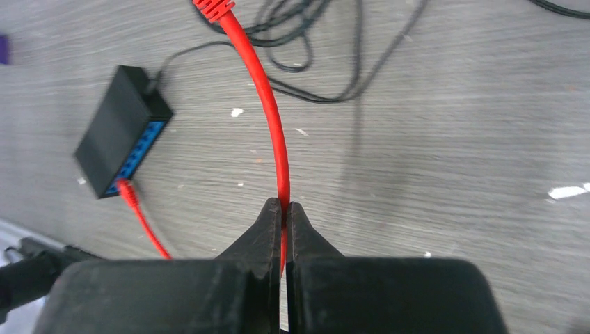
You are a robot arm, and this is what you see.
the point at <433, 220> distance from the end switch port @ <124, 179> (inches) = 12.1
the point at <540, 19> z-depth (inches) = 6.1
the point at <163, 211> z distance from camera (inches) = 12.7
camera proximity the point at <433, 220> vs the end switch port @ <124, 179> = point at <433, 220>
